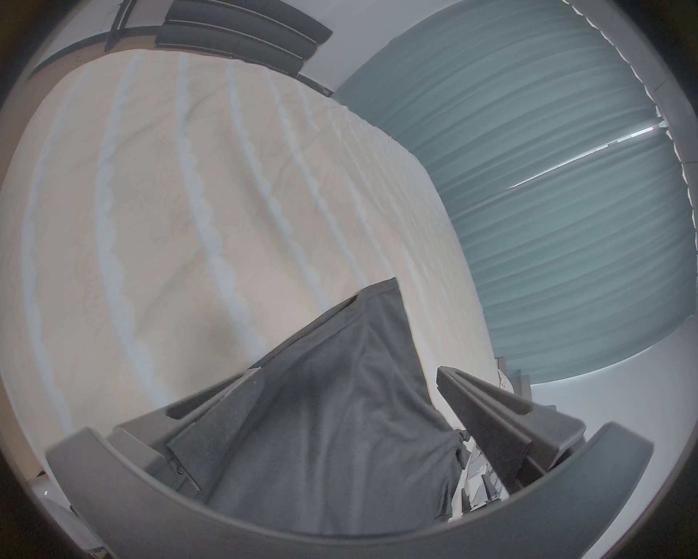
Operator: Estimate depth: the point at column 198, row 194.
Robot: 125 mm.
Operator: What's the depth to the point at column 472, row 189?
Robot: 1116 mm.
Operator: Which has more distance from the camera: the point at column 328, row 277 or the point at column 506, row 311?
Robot: The point at column 506, row 311.
Operator: Roughly how far is the point at column 285, row 289 from the point at column 254, row 430 in the actual scene?
Robot: 115 mm.
Operator: Where along the depth axis is the point at column 285, row 289, counting from the camera?
Robot: 164 mm.
